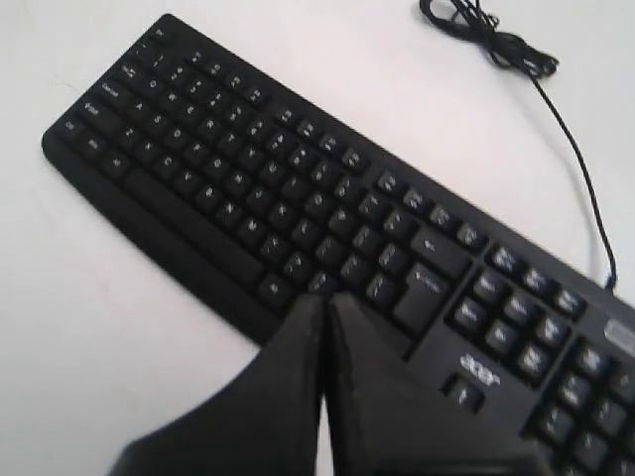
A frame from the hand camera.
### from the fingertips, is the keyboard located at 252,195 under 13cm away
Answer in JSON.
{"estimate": false}

